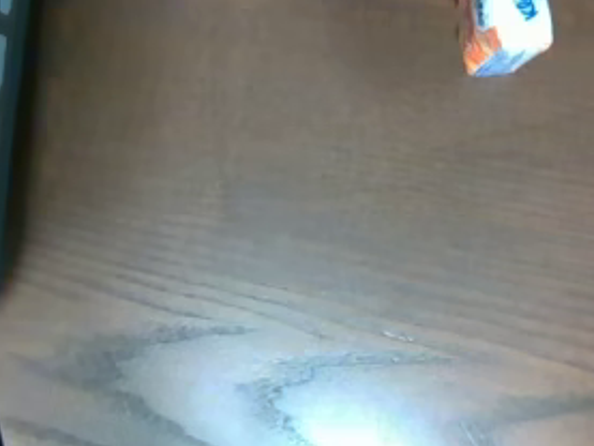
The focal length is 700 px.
Along the camera's viewing axis, the spot at [11, 427] is 0.384 metres out.
Along the camera's viewing axis, the spot at [99, 350] is 0.379 metres out.
Straight-line distance, the spot at [468, 414] to the spot at [232, 151]: 0.185 metres.
The spot at [127, 63] lies at a distance from the spot at [11, 427] of about 0.205 metres.
In camera coordinates, the spot at [232, 151] has a depth of 0.370 metres.
The spot at [483, 256] appears at a camera distance of 0.360 metres.
The camera sees the spot at [468, 414] at a depth of 0.363 metres.
